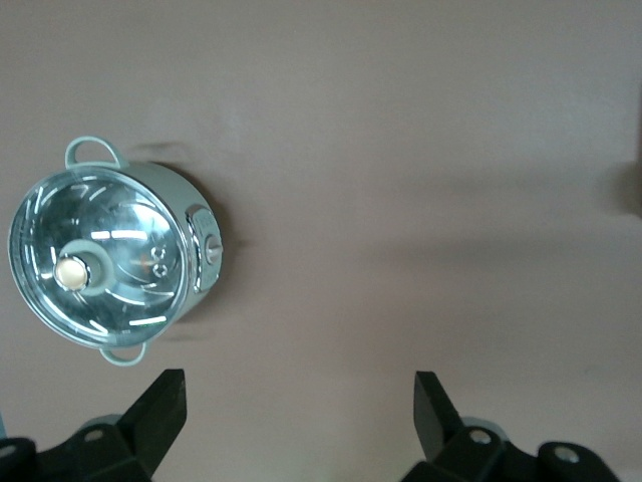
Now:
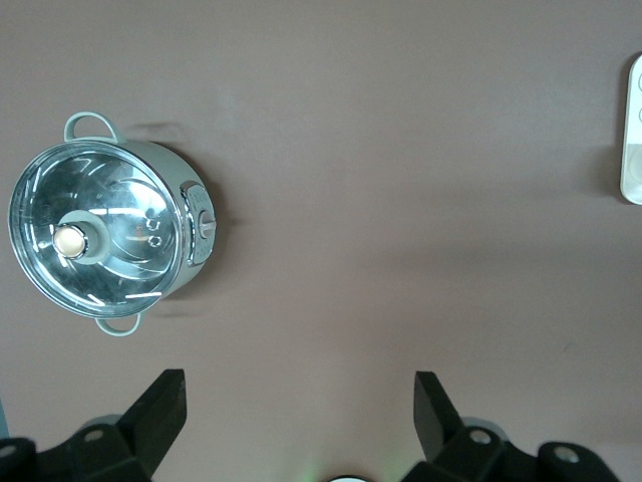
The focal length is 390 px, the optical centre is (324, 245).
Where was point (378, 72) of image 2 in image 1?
[389, 88]
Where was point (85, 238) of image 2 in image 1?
[88, 269]
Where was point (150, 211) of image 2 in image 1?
[155, 234]
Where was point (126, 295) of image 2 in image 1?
[131, 321]
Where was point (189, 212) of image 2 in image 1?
[194, 235]
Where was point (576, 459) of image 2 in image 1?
on the gripper
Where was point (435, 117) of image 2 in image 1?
[449, 134]
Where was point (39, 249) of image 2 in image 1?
[40, 278]
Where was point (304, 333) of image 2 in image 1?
[314, 356]
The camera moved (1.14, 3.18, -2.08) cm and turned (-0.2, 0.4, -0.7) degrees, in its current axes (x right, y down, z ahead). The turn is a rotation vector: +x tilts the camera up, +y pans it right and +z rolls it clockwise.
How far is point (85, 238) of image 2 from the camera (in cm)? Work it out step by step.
In image 1: (88, 269)
Lens distortion: small
Without the rotation = (88, 269) rotated by (0.2, -0.4, 0.7) degrees = (84, 265)
Parallax in y = 265 - 238 = 27 px
Pixels from centre = 265 - 245 = 20 px
Depth = (focal length · move down - pixels from centre · move ahead) / parallax = (390 · 3.18 - 20 · (-2.08)) / 27 = (1240.2 - (-41.6)) / 27 = 1281.8 / 27 = 47.5 cm
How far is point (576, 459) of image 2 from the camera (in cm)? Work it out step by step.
In image 1: it moves with the camera, so can't triangulate
Depth ≈ 9.2 cm
